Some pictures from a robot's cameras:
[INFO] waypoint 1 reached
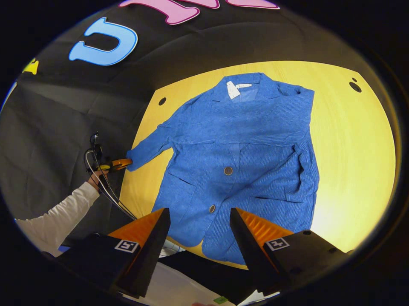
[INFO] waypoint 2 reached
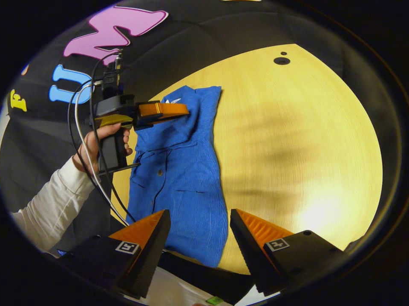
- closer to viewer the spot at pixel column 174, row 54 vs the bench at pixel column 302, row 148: bench at pixel column 302, row 148
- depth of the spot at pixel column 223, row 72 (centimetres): 39.6
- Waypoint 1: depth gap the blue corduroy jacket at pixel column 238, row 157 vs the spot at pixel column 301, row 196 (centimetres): 11.7
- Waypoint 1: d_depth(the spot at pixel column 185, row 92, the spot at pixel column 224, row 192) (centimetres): 23.3
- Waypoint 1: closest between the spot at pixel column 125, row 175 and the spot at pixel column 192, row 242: spot at pixel column 192, row 242
